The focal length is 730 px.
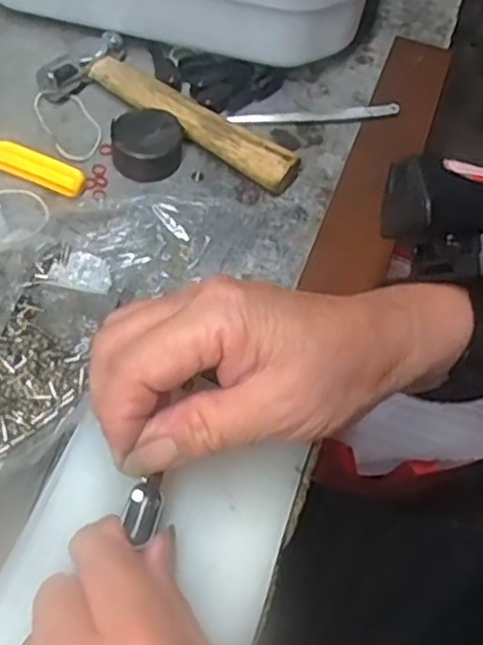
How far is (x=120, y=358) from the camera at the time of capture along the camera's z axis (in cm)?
24.5

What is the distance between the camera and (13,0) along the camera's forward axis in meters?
0.439

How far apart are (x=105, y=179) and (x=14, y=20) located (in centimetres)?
14.8

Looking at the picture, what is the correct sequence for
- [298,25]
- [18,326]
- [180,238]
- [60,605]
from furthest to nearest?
[298,25]
[180,238]
[18,326]
[60,605]

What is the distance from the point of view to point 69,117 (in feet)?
1.354

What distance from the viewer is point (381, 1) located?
19.98 inches

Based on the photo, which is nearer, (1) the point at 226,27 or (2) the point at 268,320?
(2) the point at 268,320

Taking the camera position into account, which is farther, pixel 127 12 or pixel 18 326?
pixel 127 12

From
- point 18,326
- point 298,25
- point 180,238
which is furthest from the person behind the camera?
point 298,25

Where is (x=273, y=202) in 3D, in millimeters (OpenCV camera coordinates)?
(17, -65, 393)

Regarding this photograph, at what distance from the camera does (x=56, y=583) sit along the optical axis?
247 mm

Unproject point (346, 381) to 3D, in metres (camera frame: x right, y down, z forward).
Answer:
(0.035, 0.019, 0.254)

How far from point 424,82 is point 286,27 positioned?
4.03 inches

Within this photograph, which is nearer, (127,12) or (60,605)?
(60,605)

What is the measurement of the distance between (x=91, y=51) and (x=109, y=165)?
8.9 centimetres

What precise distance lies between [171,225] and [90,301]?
0.060 metres

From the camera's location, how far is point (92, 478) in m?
0.286

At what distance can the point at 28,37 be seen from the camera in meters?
0.441

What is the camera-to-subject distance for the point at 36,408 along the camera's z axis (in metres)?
0.308

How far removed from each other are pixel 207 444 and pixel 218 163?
0.199 m

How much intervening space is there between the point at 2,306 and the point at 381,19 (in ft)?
1.098

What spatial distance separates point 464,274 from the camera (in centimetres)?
28.0

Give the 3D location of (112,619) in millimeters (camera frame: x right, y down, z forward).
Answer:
(-38, 86, 220)
